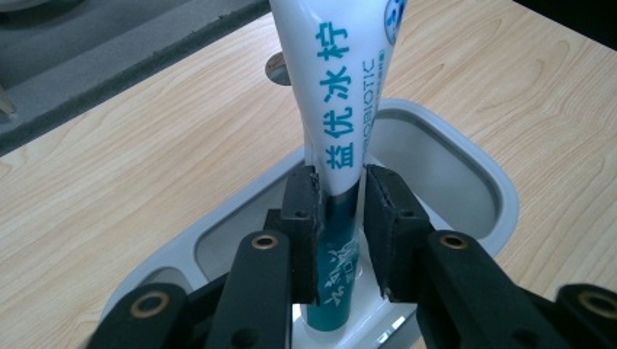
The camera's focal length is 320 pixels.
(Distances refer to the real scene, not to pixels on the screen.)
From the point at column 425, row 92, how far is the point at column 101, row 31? 1.502 m
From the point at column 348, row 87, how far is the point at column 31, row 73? 1.602 m
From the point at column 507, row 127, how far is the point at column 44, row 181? 0.391 m
